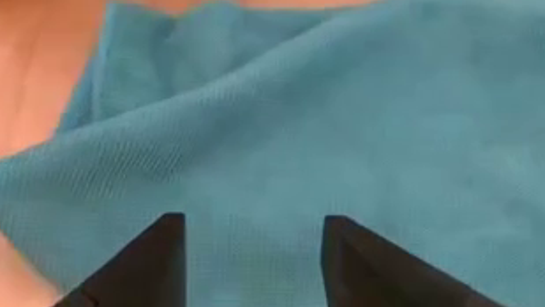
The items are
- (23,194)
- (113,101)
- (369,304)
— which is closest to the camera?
(369,304)

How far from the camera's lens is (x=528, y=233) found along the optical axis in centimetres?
21.1

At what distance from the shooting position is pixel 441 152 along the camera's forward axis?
0.225 metres

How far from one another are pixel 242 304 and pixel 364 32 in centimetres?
11.8

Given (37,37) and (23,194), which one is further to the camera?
(37,37)

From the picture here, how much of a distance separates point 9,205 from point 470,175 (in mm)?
165

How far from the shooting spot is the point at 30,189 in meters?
0.185

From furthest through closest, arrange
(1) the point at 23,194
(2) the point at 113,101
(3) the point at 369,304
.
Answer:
(2) the point at 113,101, (1) the point at 23,194, (3) the point at 369,304

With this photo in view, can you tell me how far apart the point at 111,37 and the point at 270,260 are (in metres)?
0.110

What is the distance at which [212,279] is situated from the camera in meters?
0.195

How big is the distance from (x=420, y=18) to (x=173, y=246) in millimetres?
194

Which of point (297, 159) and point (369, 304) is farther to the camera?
point (297, 159)

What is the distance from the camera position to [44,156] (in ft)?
0.612

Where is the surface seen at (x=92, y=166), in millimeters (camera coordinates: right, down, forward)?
(-62, 5, 192)

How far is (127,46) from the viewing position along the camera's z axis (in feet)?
0.755

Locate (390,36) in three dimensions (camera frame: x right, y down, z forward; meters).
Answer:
(0.048, -0.049, 0.244)

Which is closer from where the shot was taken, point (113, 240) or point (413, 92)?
point (113, 240)

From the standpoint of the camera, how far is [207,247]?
7.86 inches

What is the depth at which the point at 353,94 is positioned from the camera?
0.766 feet

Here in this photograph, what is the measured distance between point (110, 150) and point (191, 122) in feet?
0.099

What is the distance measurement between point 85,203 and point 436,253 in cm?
12.2

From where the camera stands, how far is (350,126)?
0.747 ft

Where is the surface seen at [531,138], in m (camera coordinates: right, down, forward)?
(0.098, -0.006, 0.230)
